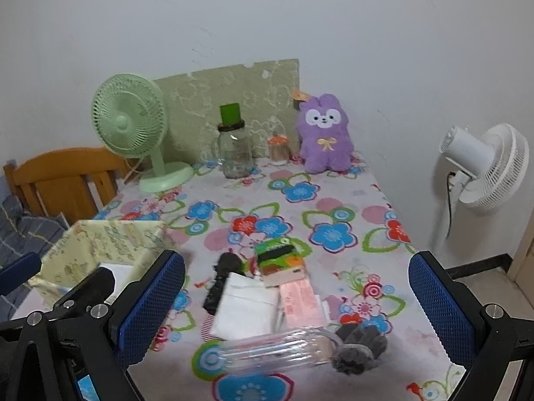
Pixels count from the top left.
Q: Dragging the green fan to the right in the image: toward the centre or away from the centre?
A) toward the centre B) away from the centre
A: A) toward the centre
Q: Would a rightward swipe starting at the green fan, as seen by the camera, head toward the purple plush?
A) no B) yes
A: B) yes
